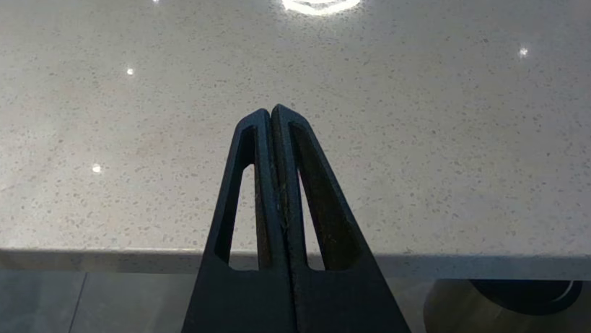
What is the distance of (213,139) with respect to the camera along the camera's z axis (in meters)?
0.395

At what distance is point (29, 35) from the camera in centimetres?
50.1

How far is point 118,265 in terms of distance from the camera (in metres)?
0.338

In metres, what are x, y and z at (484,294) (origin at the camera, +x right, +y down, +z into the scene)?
(0.325, 0.223, 0.864)

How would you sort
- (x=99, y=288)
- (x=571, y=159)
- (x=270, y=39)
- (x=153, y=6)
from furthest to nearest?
(x=99, y=288) → (x=153, y=6) → (x=270, y=39) → (x=571, y=159)

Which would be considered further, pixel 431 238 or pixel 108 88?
pixel 108 88

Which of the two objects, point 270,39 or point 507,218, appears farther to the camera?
point 270,39

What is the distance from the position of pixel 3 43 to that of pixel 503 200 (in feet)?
1.751

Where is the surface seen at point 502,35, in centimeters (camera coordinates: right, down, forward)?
(20.0, -12.8, 47.3)

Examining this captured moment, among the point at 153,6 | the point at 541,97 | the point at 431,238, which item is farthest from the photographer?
the point at 153,6

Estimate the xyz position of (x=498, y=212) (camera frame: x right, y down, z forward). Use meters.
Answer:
(0.144, 0.032, 0.353)

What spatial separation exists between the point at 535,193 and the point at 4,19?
1.947 ft

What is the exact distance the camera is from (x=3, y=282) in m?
1.154

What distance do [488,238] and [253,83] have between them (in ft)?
0.777

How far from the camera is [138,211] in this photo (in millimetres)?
350

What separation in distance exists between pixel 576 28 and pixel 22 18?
0.613 m

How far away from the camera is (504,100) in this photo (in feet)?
1.379

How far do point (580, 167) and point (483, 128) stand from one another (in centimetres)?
7.2

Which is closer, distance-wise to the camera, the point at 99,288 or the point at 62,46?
the point at 62,46

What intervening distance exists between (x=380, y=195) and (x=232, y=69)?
19.4 centimetres

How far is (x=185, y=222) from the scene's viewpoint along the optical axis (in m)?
0.344

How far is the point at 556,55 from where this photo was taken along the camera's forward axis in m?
0.455

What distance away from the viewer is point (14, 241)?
1.092 ft
